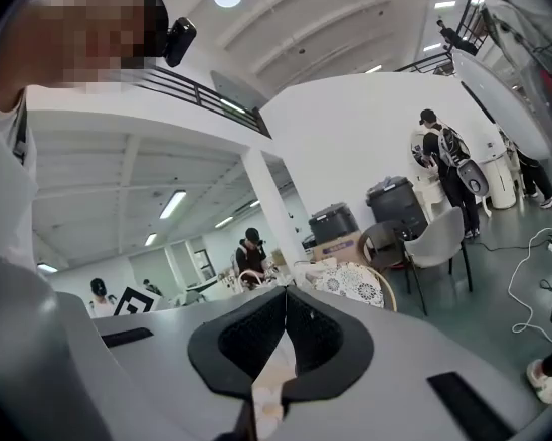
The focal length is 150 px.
Is it the case that the point at 175,103 is closer to the camera than the point at 271,144?
[1] No [2] Yes

2

I want to know how far the point at 268,140 is from the camera.
[1] 16.6 feet [2] 8.3 feet

2

Looking at this photo, what's the depth of the point at 191,99?
[1] 5.2 feet [2] 12.4 feet [3] 8.1 feet

1

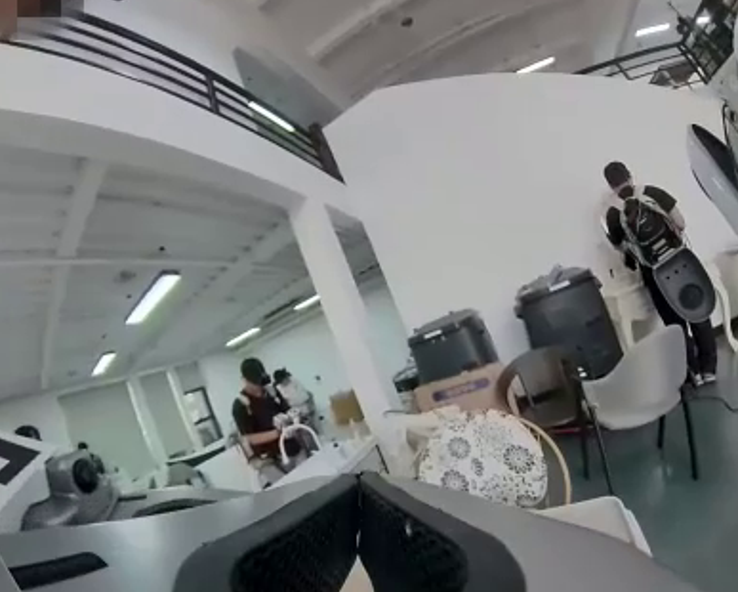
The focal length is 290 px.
Is it the case that the point at 393,354 is closer to the camera than the point at 420,233?
[1] No [2] Yes

1

I want to know how far the point at 235,125 is from the camera.
[1] 10.6 feet [2] 2.8 feet [3] 5.5 feet

3

Looking at this photo, what's the depth of the point at 319,251?
[1] 12.8 feet [2] 6.9 feet [3] 3.8 feet [4] 23.6 feet

2

